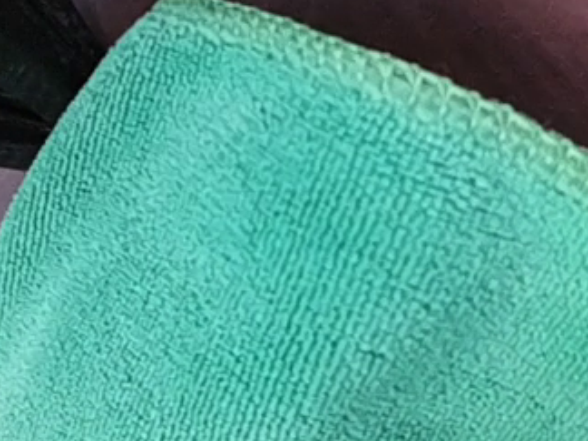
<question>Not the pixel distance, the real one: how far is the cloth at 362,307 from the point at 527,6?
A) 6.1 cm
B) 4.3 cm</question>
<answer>A</answer>
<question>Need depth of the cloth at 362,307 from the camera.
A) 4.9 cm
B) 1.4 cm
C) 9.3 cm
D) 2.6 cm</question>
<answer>C</answer>
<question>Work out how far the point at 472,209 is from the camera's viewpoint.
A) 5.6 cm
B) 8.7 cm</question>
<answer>B</answer>
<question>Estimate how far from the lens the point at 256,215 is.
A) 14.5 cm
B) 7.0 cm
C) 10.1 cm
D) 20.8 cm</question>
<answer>C</answer>
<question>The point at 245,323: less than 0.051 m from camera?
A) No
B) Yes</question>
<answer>A</answer>
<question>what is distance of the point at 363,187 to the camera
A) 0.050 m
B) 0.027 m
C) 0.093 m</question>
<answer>C</answer>
